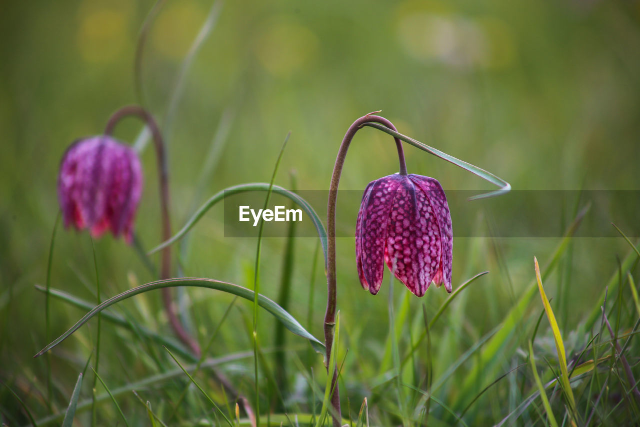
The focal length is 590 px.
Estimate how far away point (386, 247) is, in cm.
18.7
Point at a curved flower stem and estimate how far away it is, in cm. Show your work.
Pixel: (332, 242)
Endpoints: (335, 424), (363, 116)
Span in pixels = √((363 - 335)² + (424 - 116)²) = 309 px
Actual span ≈ 9.3 cm
Distance from the camera = focal length · actual span / span in pixels = 590 · 9.3 / 309 = 17.8 cm
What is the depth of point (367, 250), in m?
0.19
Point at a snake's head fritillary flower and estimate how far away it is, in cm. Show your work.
Pixel: (404, 233)
Endpoints: (399, 175), (413, 293)
Span in pixels = √((413 - 399)² + (293 - 175)²) = 119 px
Actual span ≈ 3.7 cm
Distance from the camera = focal length · actual span / span in pixels = 590 · 3.7 / 119 = 18.3 cm
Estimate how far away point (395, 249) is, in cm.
18.6
